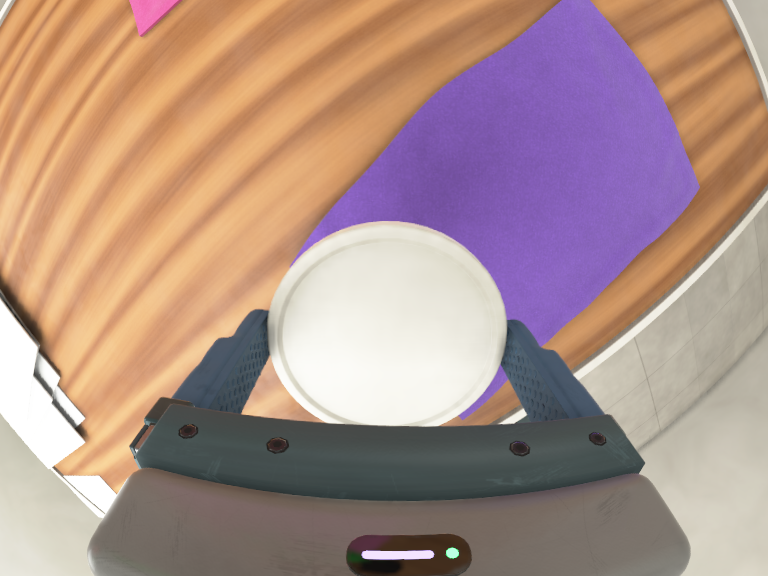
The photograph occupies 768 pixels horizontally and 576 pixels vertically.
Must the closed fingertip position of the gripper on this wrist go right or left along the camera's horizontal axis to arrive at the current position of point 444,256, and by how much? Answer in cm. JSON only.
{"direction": "right", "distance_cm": 2.2}

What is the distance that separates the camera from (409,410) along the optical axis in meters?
0.165

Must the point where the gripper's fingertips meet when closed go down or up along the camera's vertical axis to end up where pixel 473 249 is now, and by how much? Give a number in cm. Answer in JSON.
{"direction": "up", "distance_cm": 5.3}

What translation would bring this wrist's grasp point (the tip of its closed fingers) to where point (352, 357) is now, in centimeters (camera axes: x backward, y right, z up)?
(0.8, -1.5, -0.9)

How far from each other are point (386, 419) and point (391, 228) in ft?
0.308

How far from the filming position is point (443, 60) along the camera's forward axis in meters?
0.233

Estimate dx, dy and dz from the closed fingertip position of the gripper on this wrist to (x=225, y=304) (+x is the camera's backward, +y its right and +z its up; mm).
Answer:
(-141, -146, 6)

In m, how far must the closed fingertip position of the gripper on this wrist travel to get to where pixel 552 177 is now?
0.203

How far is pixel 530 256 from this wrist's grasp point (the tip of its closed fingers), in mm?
181

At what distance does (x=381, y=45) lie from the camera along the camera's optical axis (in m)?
0.228

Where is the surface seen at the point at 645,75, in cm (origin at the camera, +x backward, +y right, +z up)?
(-22.2, 23.9, 19.4)

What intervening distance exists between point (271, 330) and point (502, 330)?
0.100 metres

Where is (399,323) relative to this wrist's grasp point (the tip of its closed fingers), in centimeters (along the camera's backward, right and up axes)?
(1.4, 0.5, 0.7)

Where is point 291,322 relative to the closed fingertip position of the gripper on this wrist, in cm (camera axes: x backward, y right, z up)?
(1.5, -4.1, 0.7)

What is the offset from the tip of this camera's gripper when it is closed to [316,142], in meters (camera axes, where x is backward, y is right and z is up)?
(-0.093, -0.054, 0.134)

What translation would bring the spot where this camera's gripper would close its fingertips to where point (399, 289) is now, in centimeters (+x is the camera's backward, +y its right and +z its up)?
(1.9, 0.5, 2.1)

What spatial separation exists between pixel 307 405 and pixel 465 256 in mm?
100

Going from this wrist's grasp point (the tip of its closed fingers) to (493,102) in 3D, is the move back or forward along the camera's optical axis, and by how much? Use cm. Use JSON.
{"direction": "forward", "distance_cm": 7.8}

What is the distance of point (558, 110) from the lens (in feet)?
0.791

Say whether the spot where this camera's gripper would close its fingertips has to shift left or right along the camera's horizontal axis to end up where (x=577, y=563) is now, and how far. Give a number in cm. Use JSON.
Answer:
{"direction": "right", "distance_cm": 2.9}
